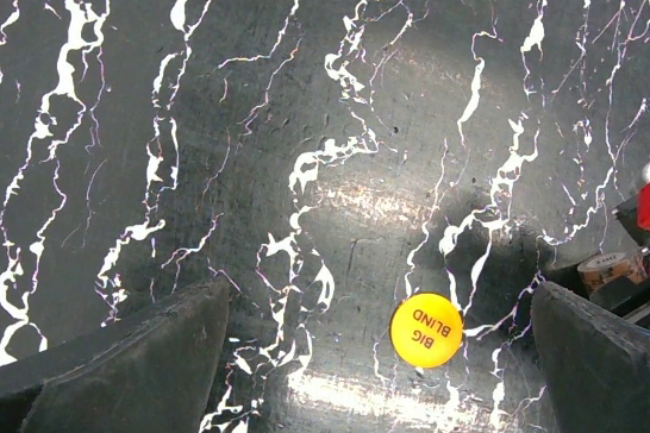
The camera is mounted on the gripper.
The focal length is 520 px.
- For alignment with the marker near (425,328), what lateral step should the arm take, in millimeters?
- Compared with the fingertips, the marker near (425,328) sits off to the side by 28 mm to the right.
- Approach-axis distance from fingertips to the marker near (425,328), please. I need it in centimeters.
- Measured along the approach axis, the fingertips are short of the marker near (425,328) by 8 cm.
